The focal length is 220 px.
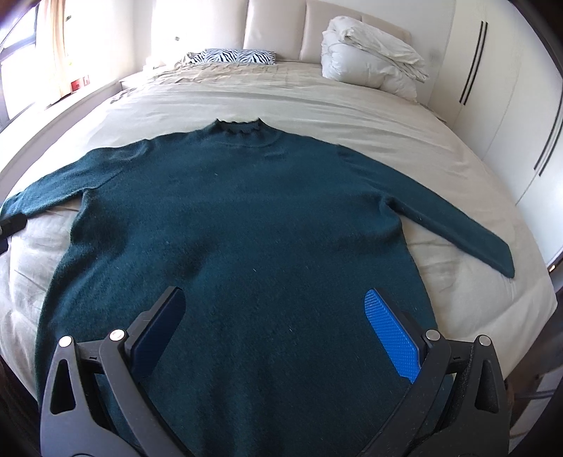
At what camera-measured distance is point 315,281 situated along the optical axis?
0.837 feet

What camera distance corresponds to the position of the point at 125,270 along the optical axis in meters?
0.231

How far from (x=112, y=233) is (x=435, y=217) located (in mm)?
568

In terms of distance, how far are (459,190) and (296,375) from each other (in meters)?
0.582

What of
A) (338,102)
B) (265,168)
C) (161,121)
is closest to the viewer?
(265,168)

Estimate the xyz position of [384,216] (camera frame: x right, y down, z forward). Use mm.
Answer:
(182, -17, 329)

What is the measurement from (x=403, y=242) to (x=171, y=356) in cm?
35.3

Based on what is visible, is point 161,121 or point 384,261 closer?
point 384,261

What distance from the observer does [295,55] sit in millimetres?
1365

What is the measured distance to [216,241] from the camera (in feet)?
0.913

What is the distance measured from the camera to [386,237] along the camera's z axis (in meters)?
0.304

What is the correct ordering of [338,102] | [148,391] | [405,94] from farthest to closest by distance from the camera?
[405,94]
[338,102]
[148,391]

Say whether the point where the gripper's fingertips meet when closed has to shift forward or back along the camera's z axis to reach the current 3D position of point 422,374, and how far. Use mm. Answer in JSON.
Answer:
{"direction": "back", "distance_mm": 85}

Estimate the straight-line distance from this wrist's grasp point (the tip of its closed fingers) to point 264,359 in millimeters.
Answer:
119

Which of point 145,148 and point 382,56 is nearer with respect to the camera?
point 145,148

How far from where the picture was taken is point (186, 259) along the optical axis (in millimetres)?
258

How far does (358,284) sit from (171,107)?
2.405ft

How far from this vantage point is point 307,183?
0.366 metres

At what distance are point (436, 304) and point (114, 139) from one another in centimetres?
77.3

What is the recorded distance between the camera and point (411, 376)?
0.054 m

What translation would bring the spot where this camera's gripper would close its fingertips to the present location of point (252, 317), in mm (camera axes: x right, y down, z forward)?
(-25, 63, 93)

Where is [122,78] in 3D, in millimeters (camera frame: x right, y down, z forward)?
(-1353, -1309, 1219)

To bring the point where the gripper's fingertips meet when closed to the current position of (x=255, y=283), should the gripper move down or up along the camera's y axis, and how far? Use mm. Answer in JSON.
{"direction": "down", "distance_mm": 30}

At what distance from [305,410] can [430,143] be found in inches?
33.60

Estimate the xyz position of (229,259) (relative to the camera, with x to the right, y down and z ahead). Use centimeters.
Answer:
(-5.7, 4.1, 26.5)

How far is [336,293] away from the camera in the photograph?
0.811 ft
